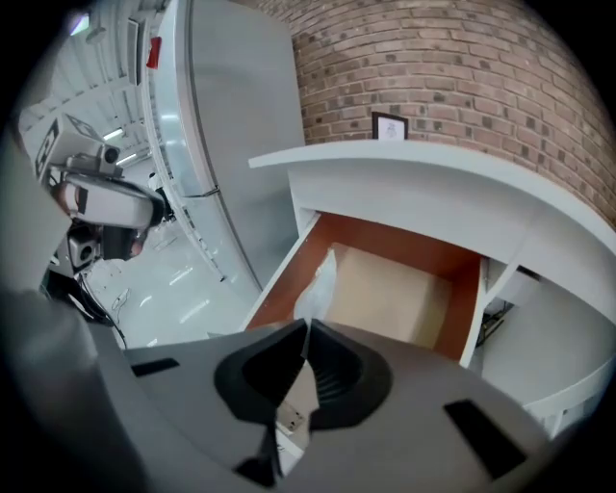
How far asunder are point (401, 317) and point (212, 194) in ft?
1.91

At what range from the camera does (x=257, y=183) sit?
1.705 ft

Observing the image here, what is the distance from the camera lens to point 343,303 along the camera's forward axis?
275 mm

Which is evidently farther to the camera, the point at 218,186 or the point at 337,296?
the point at 218,186

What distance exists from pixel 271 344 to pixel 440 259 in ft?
0.92

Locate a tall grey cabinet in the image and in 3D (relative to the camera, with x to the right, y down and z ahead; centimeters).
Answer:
[231, 126], at (-25.4, -39.9, 35.8)

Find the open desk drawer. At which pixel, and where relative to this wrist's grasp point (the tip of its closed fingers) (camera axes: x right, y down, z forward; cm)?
[405, 298], offset (18.8, 4.2, 12.8)

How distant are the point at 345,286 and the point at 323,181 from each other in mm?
207

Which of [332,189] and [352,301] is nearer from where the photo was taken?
[332,189]

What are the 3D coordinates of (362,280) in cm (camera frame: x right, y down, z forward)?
(11.0, 6.7, 28.4)

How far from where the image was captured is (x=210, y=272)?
1.18 m

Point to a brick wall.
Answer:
[463, 77]

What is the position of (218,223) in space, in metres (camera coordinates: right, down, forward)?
(-0.305, -0.083, 0.442)

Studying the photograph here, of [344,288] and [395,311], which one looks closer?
[395,311]

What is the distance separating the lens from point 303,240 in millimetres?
266

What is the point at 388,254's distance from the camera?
0.907 feet

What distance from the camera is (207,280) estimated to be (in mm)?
1130

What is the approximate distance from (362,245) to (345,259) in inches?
1.99

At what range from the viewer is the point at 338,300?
0.922 feet

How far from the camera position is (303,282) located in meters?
0.30
